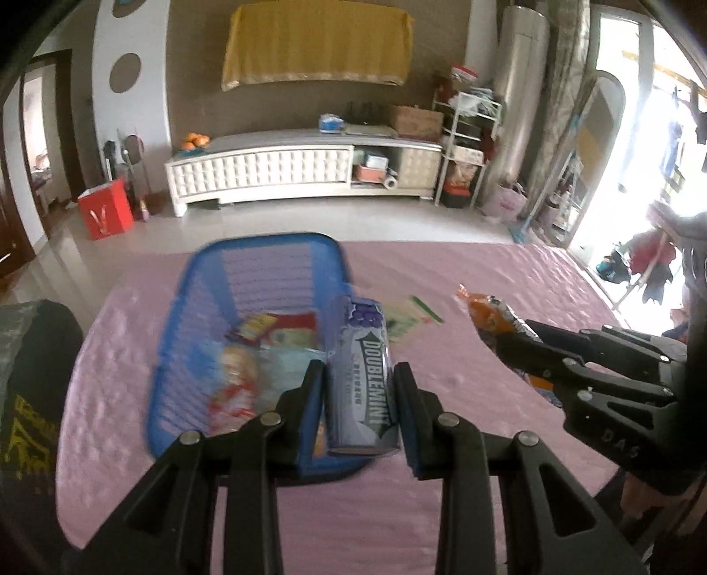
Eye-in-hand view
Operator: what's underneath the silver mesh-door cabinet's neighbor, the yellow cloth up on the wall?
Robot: a long low white cabinet is below the yellow cloth.
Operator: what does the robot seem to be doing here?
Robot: it seems to be moving a container of gum into or out of a basket of packaged items.
Operator: depth check: the spot at [320, 352] beyond the blue basket @ [190, 283]? Answer yes or no.
Robot: Yes.
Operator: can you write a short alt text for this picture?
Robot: a black gripper holds a doublemint container over a pink-covered table in a bright living room.
Operator: Along the camera's viewing axis, how much farther is the spot at [527, 167] than the Doublemint gum pack @ [363, 376] (m)? Leave out the unit.
Robot: 1.46
